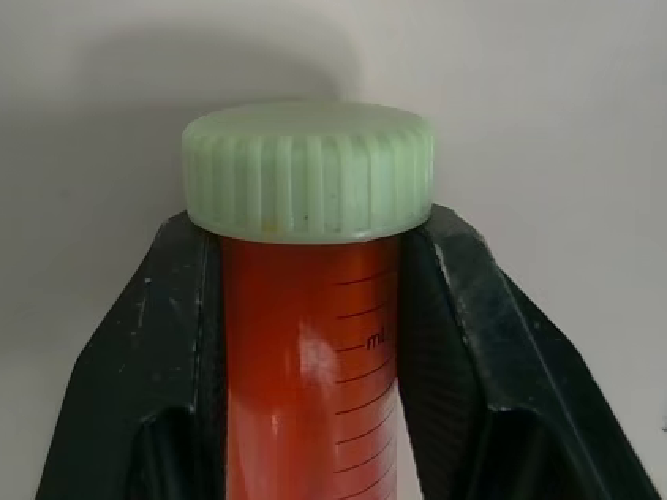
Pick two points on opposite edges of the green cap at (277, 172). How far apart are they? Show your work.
Physical span: about 3.2 cm
Opposite edges: (184, 172), (432, 172)
Span in pixels = 432 - 184 = 248 px
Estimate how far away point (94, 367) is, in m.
0.063
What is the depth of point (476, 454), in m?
0.062
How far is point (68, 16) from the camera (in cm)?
9.4
